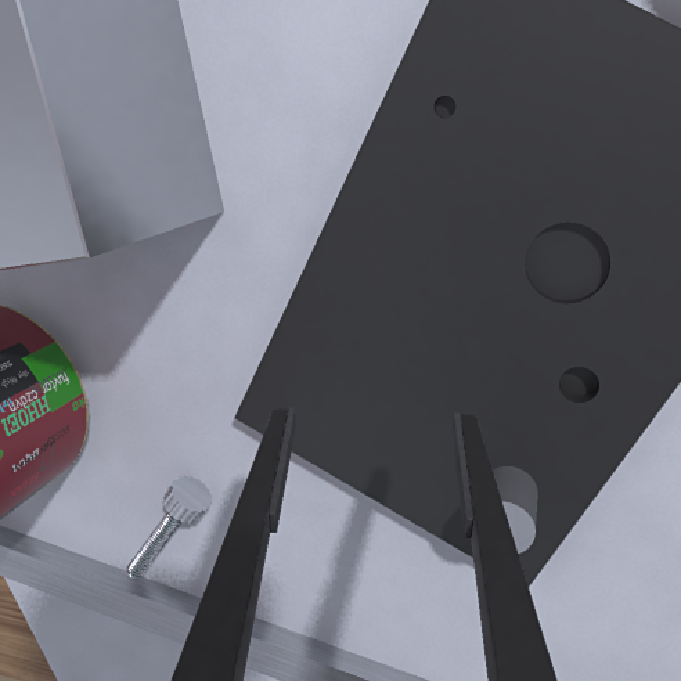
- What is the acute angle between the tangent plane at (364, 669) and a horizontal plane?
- 90°.
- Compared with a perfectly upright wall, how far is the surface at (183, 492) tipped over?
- 0°.
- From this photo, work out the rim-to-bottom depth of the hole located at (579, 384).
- 0.005m.
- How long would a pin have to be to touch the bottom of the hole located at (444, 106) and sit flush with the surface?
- 0.003m.
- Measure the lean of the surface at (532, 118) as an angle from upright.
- 90°.
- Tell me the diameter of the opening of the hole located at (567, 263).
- 0.021m.
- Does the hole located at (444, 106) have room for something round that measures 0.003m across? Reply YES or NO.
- YES.
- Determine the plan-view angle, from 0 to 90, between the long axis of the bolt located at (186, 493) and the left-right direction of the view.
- 55°.
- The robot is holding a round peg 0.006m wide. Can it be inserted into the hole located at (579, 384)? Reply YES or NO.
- YES.
